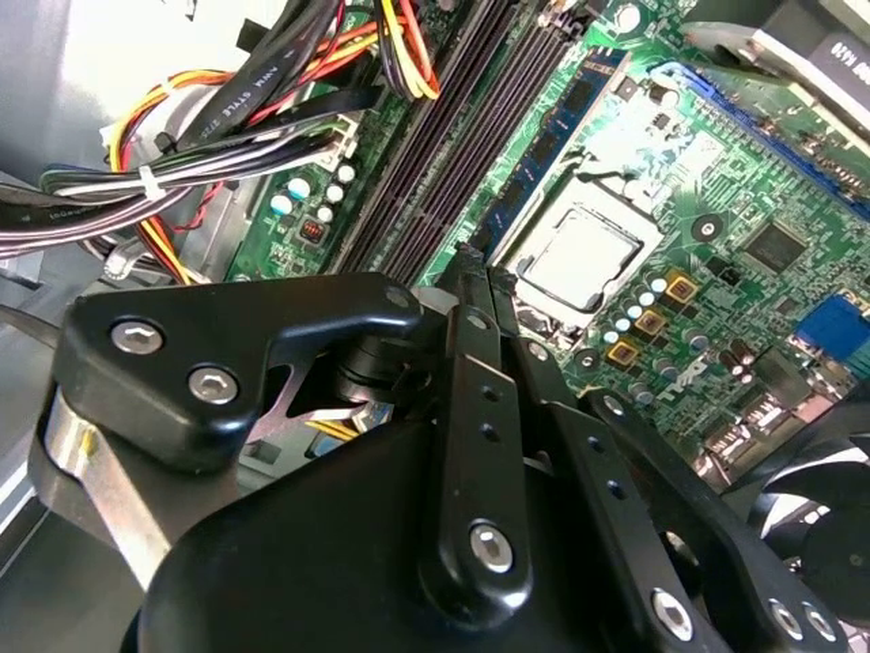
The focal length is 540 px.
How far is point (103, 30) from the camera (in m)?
0.19
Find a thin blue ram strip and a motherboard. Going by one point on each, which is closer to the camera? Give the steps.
Thin blue ram strip: at (605, 61), depth ~ 17.8 cm
Motherboard: at (669, 196), depth ~ 20.4 cm
Compare the depths: 17.8 < 20.4
Answer: thin blue ram strip
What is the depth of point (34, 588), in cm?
19.3
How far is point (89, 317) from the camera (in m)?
0.07
